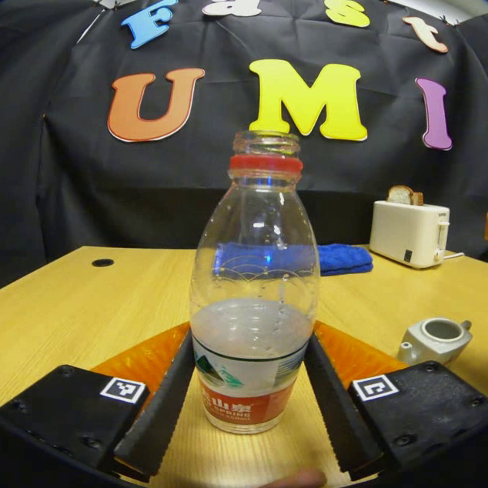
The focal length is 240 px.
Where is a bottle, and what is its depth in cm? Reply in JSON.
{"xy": [255, 268], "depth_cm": 9.3}
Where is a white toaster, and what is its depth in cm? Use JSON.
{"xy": [409, 228], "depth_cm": 46.4}
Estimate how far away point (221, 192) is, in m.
0.597
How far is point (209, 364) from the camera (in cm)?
9.7
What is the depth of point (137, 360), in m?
0.088
